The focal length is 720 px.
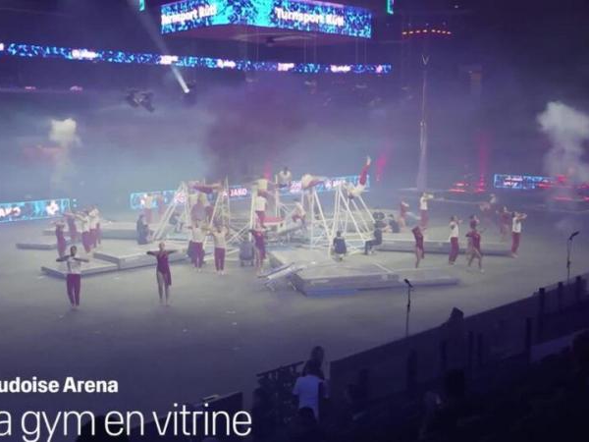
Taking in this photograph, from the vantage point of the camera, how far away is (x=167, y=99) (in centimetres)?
3421

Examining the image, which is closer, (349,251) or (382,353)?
(382,353)

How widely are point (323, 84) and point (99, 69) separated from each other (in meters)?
11.9

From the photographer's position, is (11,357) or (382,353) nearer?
(382,353)

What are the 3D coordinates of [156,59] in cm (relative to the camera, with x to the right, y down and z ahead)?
(-591, -692, 3071)

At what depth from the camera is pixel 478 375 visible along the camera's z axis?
34.9 ft

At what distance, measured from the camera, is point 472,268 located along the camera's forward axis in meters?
21.1

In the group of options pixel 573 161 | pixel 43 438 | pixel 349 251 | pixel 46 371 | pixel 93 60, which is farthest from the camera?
pixel 573 161

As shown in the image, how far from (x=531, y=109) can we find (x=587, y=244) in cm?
1454

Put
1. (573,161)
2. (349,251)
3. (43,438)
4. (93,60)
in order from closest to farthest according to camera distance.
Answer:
(43,438), (349,251), (93,60), (573,161)

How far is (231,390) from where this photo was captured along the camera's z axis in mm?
11517

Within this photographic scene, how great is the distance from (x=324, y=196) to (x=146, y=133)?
10435 millimetres

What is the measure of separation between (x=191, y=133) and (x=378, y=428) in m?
31.7

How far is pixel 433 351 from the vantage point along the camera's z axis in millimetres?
11328

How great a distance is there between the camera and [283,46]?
36.3 metres

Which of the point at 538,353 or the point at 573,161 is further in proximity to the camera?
the point at 573,161

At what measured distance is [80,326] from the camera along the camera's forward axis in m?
15.1

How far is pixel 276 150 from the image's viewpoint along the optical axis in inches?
1525

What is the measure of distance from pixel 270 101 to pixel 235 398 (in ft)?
96.1

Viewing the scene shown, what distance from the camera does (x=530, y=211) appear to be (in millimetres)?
33952

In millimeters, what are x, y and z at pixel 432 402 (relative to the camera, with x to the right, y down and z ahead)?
(1465, 1923, 7627)

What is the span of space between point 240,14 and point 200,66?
1224 cm

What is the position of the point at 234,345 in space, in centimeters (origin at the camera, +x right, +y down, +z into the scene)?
(-116, 239, 1381)
